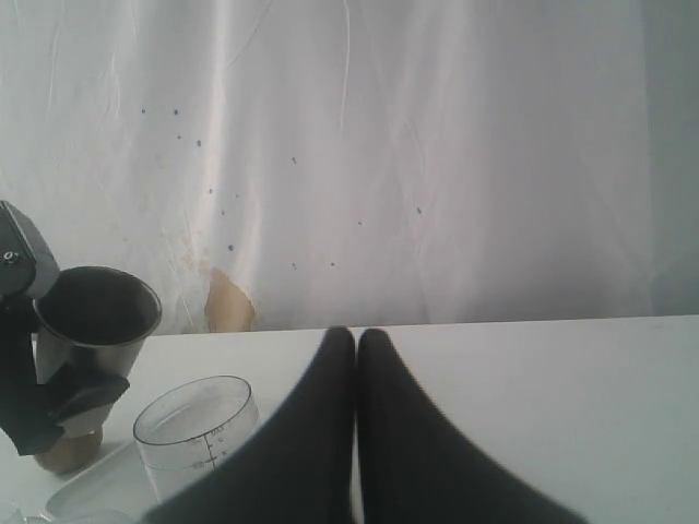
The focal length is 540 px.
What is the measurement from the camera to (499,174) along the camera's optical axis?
2.587 feet

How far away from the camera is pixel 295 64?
814 millimetres

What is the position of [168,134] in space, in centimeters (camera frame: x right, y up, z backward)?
(-30.0, 17.3, -90.5)

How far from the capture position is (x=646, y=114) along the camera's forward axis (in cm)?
71.9

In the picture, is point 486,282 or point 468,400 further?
point 486,282

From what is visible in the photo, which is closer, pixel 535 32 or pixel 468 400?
pixel 468 400

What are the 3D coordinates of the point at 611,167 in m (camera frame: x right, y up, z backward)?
(0.362, 0.098, -0.748)

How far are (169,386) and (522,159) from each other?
0.597 m

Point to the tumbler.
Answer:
(96, 325)

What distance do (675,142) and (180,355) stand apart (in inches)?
31.01

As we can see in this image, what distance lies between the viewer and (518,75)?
74.5 cm

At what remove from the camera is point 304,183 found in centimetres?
86.8

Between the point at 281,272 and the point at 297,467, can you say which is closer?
the point at 297,467

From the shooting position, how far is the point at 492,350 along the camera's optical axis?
0.706 meters

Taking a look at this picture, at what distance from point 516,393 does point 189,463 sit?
0.357m

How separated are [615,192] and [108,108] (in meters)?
0.809

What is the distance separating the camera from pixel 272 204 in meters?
0.894

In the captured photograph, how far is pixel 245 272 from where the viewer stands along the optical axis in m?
0.949
